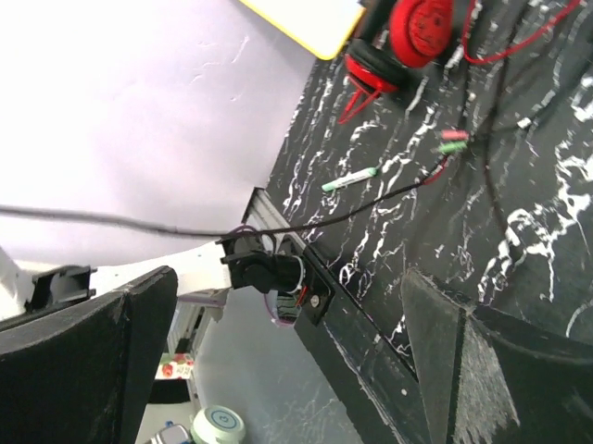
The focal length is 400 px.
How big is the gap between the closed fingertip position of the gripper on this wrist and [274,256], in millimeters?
497

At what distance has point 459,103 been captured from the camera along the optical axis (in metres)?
0.478

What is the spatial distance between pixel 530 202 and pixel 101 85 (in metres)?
0.716

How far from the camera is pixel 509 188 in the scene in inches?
15.70

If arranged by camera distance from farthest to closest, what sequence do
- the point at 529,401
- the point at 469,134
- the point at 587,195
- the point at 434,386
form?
the point at 469,134 → the point at 587,195 → the point at 434,386 → the point at 529,401

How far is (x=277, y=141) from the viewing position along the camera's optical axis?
896mm

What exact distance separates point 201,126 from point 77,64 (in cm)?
23.8

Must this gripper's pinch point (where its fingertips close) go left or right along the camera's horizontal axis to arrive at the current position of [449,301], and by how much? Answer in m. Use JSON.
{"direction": "right", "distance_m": 0.043}

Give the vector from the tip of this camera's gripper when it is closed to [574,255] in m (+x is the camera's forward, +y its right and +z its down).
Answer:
(0.186, 0.242, 0.010)

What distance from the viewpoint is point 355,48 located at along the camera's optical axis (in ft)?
1.773

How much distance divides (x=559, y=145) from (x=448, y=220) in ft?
0.440

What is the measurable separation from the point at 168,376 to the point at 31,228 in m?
0.514

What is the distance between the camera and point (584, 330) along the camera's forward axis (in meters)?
0.317

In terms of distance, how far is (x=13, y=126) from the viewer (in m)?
0.714

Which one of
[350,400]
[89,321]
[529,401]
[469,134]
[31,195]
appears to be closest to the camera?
[529,401]

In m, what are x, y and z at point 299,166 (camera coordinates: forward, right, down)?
(0.795, 0.007, -0.110)

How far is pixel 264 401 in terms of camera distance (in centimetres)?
73.2

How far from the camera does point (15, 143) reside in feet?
2.387

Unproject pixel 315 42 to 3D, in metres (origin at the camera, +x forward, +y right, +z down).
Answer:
(0.709, 0.034, -0.318)

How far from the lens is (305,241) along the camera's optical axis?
2.362 ft

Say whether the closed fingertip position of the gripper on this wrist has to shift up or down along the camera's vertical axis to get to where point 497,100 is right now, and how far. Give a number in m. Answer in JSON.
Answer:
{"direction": "up", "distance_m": 0.153}

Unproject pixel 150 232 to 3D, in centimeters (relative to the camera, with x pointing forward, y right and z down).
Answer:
(89.5, -32.2, 2.4)

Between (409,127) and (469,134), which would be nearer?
(469,134)

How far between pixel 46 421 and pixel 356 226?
546 mm

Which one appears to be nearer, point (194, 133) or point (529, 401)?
point (529, 401)

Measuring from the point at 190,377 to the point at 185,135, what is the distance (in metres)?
0.662

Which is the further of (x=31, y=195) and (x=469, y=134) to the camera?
(x=31, y=195)
